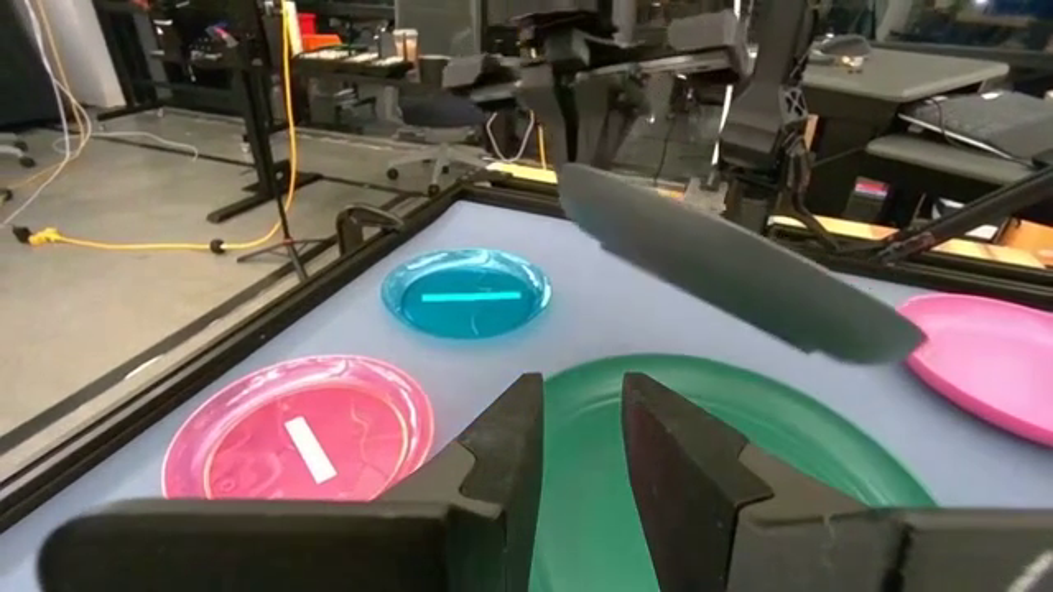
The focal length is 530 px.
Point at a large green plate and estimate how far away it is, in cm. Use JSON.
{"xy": [589, 550], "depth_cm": 28.3}
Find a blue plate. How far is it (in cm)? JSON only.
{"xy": [466, 293], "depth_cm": 50.8}
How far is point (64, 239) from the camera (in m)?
2.36
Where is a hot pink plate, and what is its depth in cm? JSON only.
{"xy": [316, 430], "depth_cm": 35.4}
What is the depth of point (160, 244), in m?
2.37
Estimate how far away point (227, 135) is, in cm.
369.9
